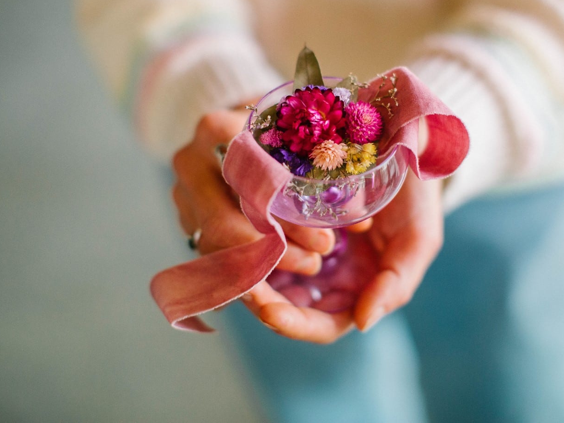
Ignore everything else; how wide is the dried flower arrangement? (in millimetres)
approximately 63 millimeters
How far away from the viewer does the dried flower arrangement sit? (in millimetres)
approximately 406 millimeters
